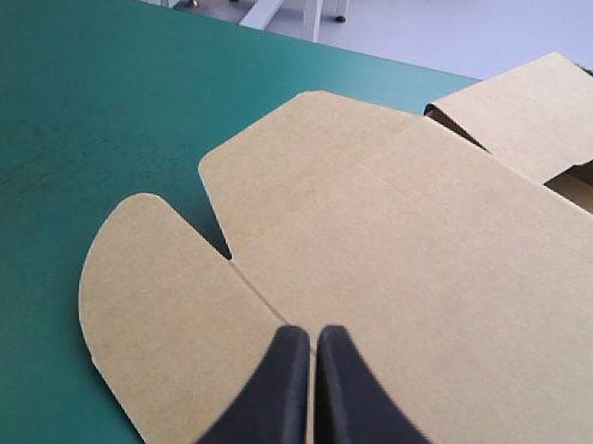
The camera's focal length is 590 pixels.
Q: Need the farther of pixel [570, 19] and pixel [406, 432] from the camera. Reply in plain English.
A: Pixel [570, 19], I'd say.
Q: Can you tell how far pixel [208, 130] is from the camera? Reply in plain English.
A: Roughly 0.56m from the viewpoint.
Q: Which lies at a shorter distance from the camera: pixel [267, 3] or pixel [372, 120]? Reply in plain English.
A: Pixel [372, 120] is in front.
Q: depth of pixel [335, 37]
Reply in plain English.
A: The depth is 2.32m.
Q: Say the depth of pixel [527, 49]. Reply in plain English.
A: I'd estimate 2.44m.
